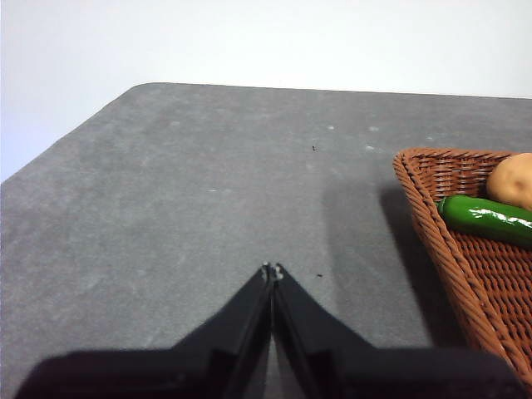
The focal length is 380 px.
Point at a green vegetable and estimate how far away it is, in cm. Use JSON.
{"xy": [479, 216], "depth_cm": 32.3}
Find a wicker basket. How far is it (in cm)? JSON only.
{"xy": [485, 273], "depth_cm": 29.6}
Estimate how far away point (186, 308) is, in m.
0.271
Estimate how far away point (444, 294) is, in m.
0.289
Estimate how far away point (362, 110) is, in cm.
64.3
